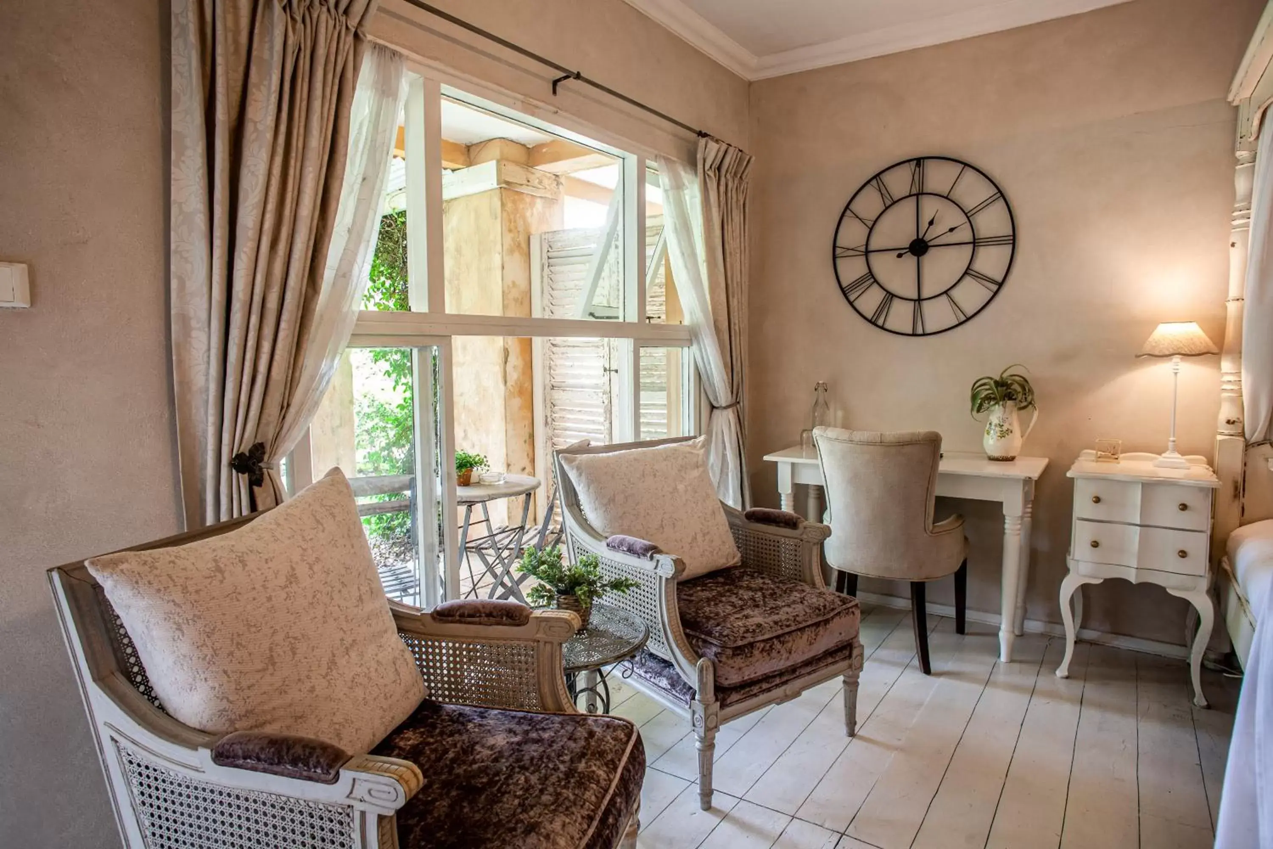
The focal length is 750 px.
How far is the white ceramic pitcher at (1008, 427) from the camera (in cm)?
314.5
